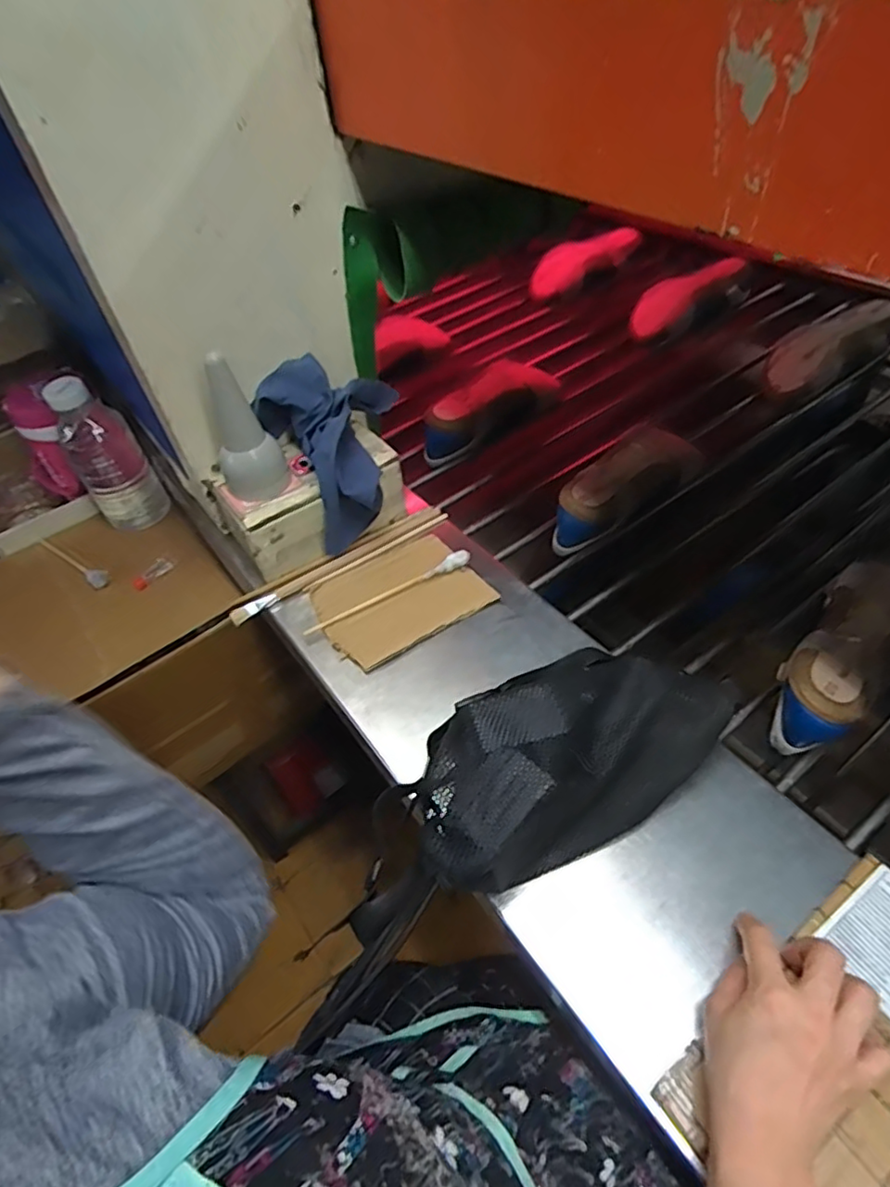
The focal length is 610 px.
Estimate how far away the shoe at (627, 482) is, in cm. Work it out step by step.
Edge pixels: (552, 547), (701, 453)
Real size across the line of sight: about 23.0 cm
Apparent size = sqrt((701 - 552)^2 + (547 - 453)^2) = 176 px
Distance = focal length * real size / apparent size = 610 * 23.0 / 176 = 79.7 cm
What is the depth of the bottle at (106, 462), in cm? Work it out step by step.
Edge pixels: (59, 376), (148, 528)
Real size across the line of sight: about 24.5 cm
Apparent size = sqrt((148 - 59)^2 + (528 - 376)^2) = 176 px
Distance = focal length * real size / apparent size = 610 * 24.5 / 176 = 84.9 cm
